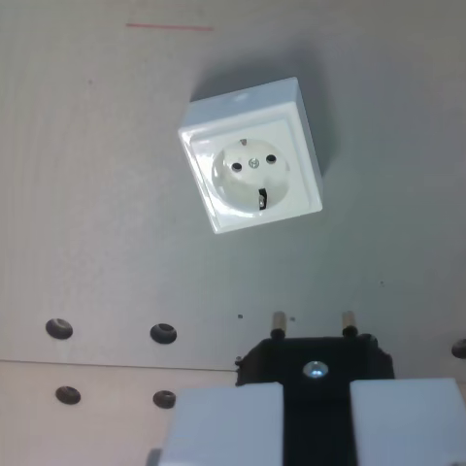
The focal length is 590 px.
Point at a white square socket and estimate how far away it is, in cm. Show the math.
Pixel: (247, 141)
Opposite edges: (234, 92), (266, 223)
Size in the image = sqrt((266 - 234)^2 + (223 - 92)^2) = 135 px
Actual size: about 7.2 cm
Depth = focal length * actual size / size in the image = 590 * 7.2 / 135 = 31.5 cm
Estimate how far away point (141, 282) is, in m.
0.389
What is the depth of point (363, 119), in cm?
33.6
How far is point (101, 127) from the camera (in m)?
0.340
